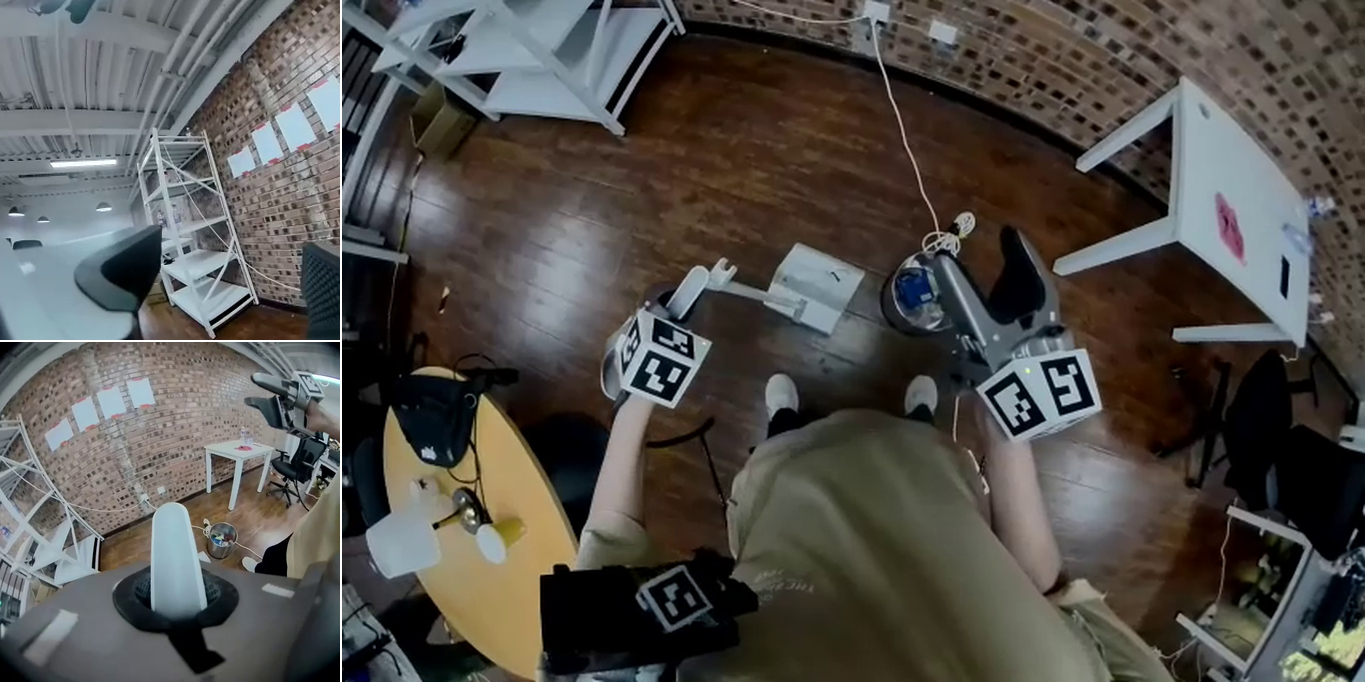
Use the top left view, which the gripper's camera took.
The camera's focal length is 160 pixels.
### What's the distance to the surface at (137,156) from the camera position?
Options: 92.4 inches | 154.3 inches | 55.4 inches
154.3 inches

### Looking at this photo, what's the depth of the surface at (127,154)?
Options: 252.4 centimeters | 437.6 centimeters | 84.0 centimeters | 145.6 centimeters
437.6 centimeters

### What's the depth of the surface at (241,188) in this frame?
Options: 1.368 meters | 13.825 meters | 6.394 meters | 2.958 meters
1.368 meters

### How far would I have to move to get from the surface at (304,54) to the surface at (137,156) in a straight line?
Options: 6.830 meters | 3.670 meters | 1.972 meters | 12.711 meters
3.670 meters

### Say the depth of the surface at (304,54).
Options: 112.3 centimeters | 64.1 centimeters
64.1 centimeters

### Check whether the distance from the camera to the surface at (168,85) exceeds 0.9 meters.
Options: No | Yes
Yes

